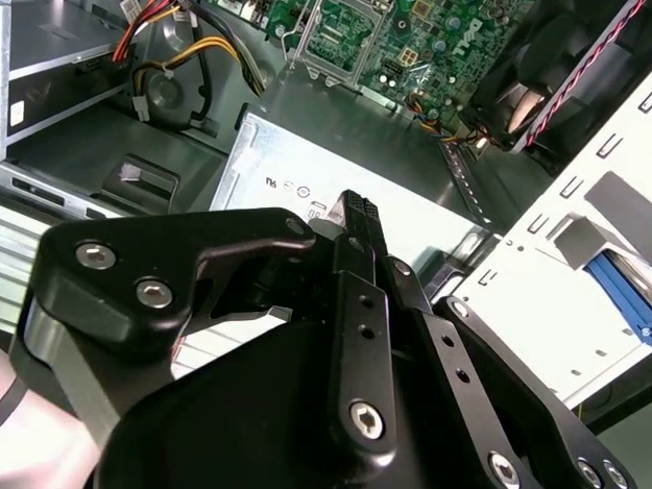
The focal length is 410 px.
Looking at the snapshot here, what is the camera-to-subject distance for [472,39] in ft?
0.95

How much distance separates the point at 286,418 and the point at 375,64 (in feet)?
0.95

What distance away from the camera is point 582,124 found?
0.18m

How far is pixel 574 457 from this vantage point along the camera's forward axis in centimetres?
7.7

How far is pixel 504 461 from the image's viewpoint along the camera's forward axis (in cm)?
6.6

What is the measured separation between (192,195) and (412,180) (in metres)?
0.16

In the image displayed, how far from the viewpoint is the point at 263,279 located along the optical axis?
0.11 meters

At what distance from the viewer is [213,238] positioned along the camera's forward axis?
0.09 metres

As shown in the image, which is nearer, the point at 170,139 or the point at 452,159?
the point at 452,159

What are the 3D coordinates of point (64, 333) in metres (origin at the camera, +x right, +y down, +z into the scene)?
(-0.044, 0.015, 0.069)

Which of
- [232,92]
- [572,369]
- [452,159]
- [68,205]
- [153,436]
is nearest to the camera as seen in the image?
[153,436]

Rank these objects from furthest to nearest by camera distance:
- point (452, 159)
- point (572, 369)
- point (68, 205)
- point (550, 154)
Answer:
point (572, 369)
point (452, 159)
point (68, 205)
point (550, 154)

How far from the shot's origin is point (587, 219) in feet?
1.23

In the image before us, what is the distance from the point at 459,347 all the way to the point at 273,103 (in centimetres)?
16.7

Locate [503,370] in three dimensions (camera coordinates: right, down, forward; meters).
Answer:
(0.043, 0.030, 0.099)

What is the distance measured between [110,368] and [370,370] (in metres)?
0.04

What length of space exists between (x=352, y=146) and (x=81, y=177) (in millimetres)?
167

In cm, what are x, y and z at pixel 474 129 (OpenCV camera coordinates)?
(8.4, -6.5, 23.1)

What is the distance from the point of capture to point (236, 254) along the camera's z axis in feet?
0.32

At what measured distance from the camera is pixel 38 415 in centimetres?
40.0

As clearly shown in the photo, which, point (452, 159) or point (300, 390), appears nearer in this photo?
point (300, 390)

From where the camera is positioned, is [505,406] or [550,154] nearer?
[505,406]
